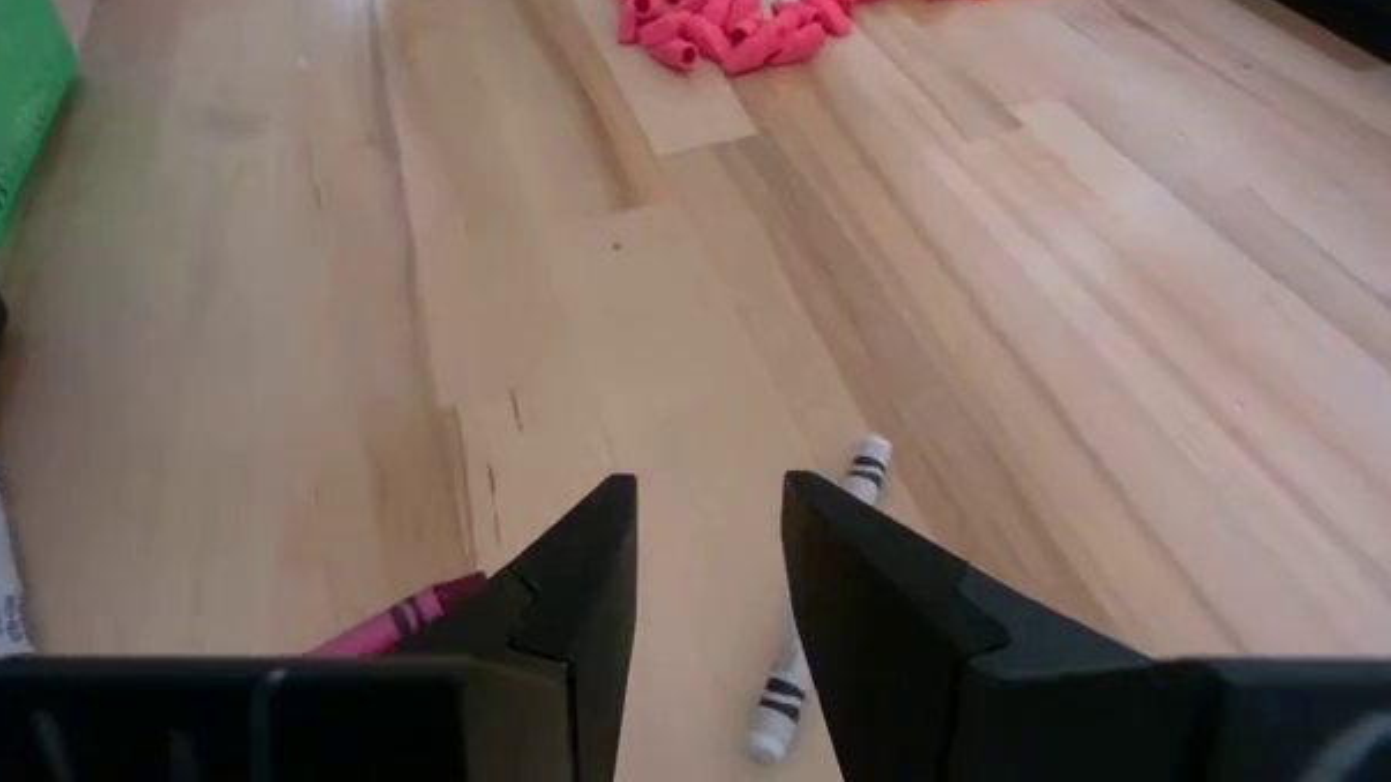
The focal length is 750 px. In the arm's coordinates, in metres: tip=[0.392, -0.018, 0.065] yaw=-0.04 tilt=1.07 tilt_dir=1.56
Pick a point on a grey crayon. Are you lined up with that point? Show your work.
Grey crayon: pixel (778, 718)
Going straight down, the gripper lands at: (712, 670)
Gap right in the image ≈ 0.013 m
Gap up in the image ≈ -0.010 m
Image right, in the arm's axes = (cos(yaw), sin(yaw)) = (cos(-0.04), sin(-0.04)) = (0.999, -0.040)
Image up, in the arm's axes = (-sin(yaw), cos(yaw)) = (0.040, 0.999)
Move = gap right × image right + gap up × image up = 0.013 × (0.999, -0.040) + (-0.010) × (0.040, 0.999) = (0.013, -0.011) m
Target = tip + move = (0.392, -0.018) + (0.013, -0.011) = (0.405, -0.029) m
Distance to move = √(0.013² + (-0.011)²) = 0.017 m
Lined up (within 0.02 m)? 0.017 < 0.02, so yes
